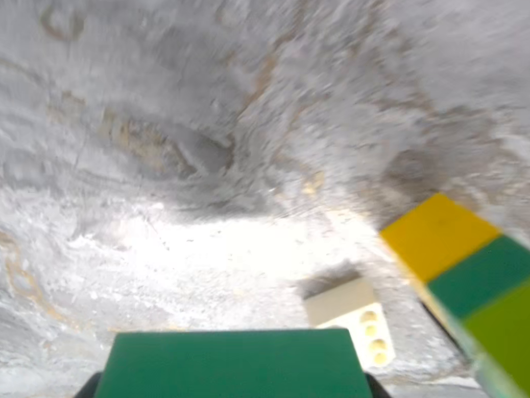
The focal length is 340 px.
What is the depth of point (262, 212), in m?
0.151
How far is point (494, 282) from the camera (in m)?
0.107
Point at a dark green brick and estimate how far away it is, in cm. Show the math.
Position in the image: (496, 269)
Opposite edges: (442, 305), (525, 249)
Apparent size = sqrt((525 - 442)**2 + (305 - 249)**2) = 100 px
Physical size ~ 3.0 cm
Depth = focal length * physical size / apparent size = 340 * 3.0 / 100 = 10.2 cm
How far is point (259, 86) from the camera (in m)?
0.132
